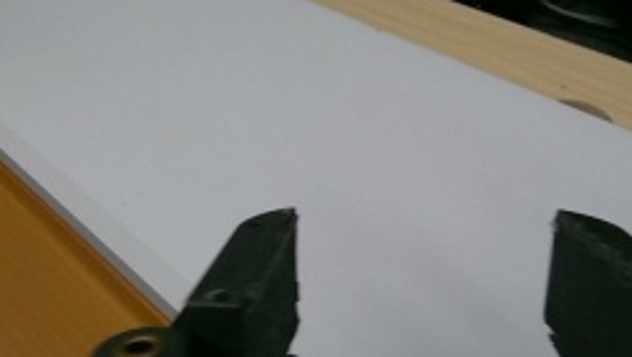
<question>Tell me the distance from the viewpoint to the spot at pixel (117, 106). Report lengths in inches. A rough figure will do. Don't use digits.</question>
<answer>fourteen inches</answer>
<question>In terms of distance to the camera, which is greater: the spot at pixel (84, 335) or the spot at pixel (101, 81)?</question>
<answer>the spot at pixel (101, 81)</answer>
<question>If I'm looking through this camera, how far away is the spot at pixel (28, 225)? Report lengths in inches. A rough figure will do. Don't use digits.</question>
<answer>eleven inches</answer>
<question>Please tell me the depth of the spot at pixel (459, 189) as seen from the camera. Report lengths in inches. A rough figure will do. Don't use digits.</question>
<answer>eleven inches</answer>
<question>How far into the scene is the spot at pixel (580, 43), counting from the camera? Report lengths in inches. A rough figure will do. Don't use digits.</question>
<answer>fifty-six inches</answer>
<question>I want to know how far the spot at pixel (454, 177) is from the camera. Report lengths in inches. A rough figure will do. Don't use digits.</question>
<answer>eleven inches</answer>
